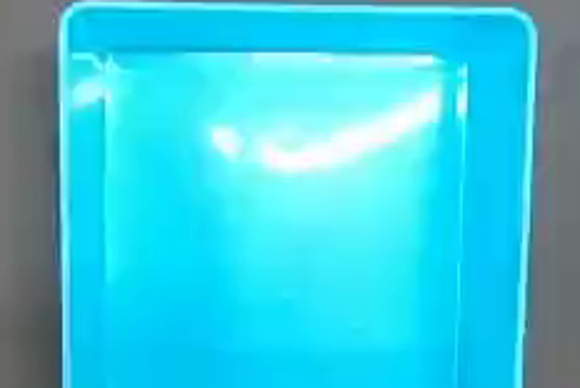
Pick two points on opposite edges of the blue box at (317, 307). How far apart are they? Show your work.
Physical span ≈ 24.5 cm
Opposite edges: (63, 307), (526, 307)
Apparent span = 526 - 63 = 463 px
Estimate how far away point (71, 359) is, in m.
0.520
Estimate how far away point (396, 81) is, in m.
0.585
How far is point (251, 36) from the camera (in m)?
0.541
